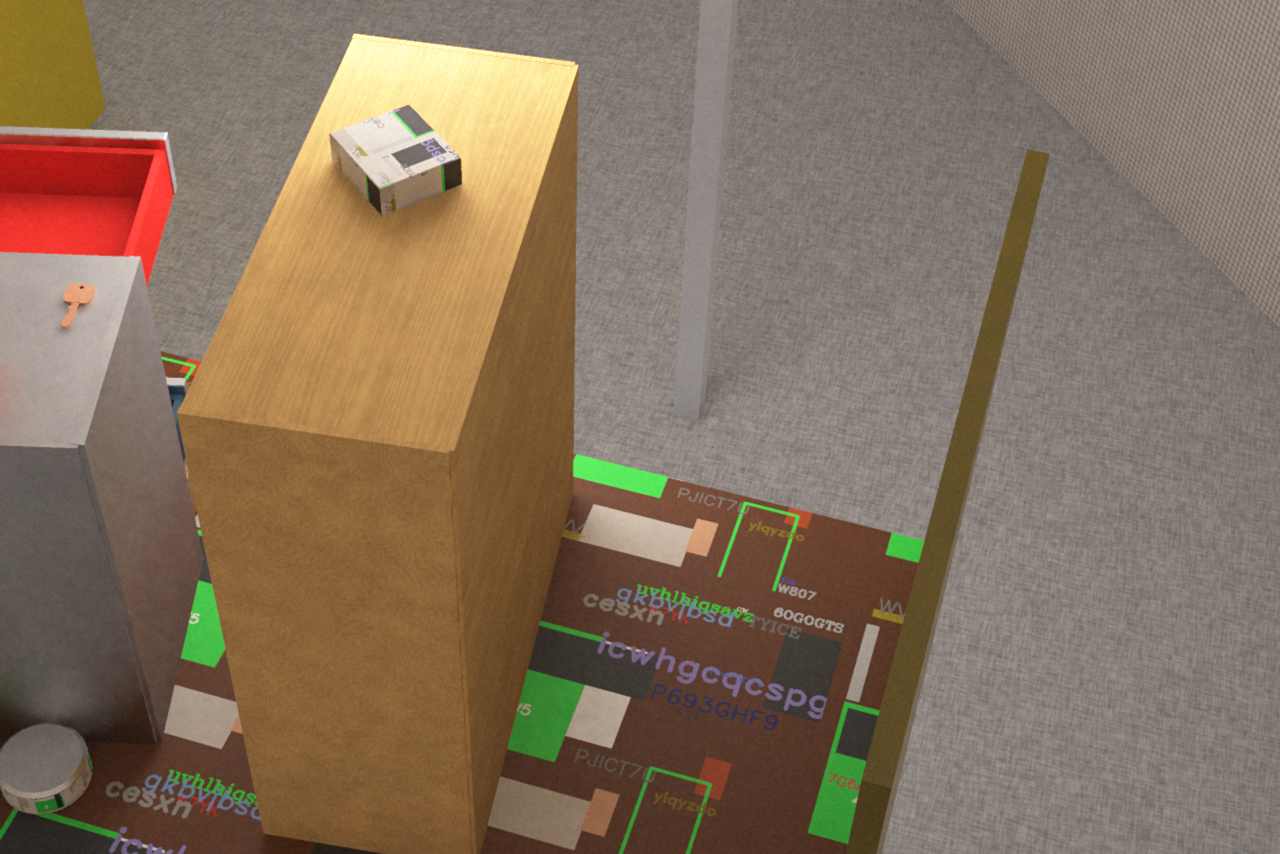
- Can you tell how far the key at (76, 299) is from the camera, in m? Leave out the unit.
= 1.66
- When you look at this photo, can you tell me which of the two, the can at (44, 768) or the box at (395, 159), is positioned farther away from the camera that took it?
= can
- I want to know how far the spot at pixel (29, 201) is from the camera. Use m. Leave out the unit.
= 1.88
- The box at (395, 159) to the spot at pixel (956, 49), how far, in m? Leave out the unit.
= 2.60
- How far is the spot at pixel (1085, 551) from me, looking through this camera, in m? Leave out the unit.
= 3.01
